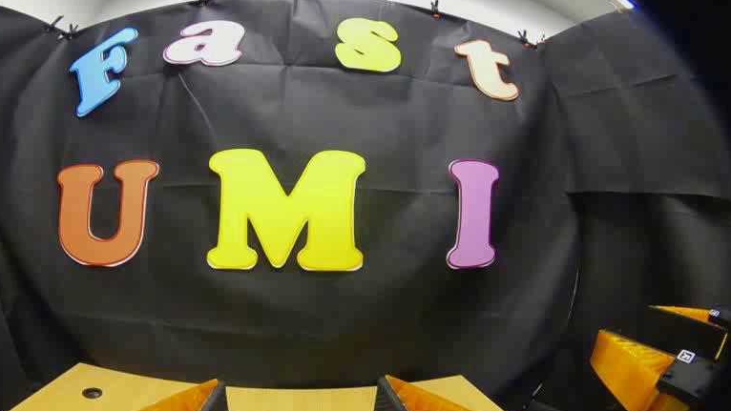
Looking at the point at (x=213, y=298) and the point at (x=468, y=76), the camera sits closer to the point at (x=213, y=298).
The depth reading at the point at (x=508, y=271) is 746 mm.
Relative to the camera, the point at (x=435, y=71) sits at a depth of 770 mm.
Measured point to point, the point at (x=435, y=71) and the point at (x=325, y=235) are 592 mm apart.
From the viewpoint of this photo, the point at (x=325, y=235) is 629 mm away.
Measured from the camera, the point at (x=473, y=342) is 706 mm away.
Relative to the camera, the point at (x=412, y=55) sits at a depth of 763 mm.
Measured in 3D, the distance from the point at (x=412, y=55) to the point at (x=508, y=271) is 704 mm.
